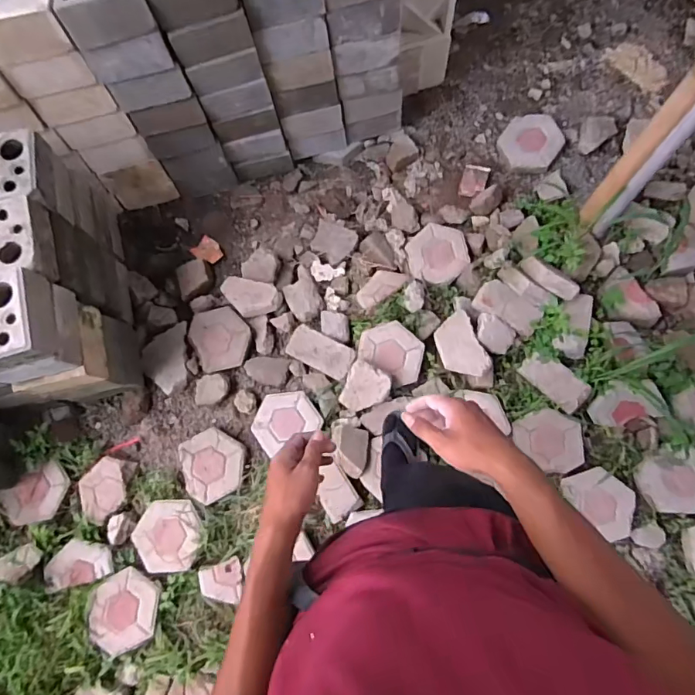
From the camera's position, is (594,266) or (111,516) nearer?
(111,516)

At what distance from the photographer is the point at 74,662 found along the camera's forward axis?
4.201ft

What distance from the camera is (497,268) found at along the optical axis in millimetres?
1563

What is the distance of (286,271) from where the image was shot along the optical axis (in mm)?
1645

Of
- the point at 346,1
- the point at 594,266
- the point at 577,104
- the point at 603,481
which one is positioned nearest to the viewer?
the point at 346,1

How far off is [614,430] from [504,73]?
1.37m

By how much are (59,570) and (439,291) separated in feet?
4.70

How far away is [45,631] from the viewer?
1.30m

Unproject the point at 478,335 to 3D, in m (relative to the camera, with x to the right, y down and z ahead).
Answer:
(0.422, -0.038, 1.535)

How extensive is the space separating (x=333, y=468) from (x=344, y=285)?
608mm

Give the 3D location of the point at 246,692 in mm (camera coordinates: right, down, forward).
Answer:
(-88, 299, 411)

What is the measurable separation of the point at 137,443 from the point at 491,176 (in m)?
1.51

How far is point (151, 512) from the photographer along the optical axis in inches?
55.83

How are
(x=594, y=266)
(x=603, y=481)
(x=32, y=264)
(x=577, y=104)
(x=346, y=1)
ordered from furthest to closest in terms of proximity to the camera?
(x=577, y=104)
(x=594, y=266)
(x=603, y=481)
(x=346, y=1)
(x=32, y=264)

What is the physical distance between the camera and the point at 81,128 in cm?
136.5

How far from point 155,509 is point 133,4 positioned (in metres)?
1.32

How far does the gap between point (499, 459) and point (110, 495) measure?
132.4cm

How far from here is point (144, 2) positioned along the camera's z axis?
1.10 metres

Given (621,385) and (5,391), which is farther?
(621,385)

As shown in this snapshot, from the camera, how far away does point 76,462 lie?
146.9 centimetres

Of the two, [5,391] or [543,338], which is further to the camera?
[543,338]

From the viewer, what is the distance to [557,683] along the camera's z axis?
243 millimetres

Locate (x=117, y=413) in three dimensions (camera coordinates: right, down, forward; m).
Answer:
(-0.738, 0.211, 1.525)
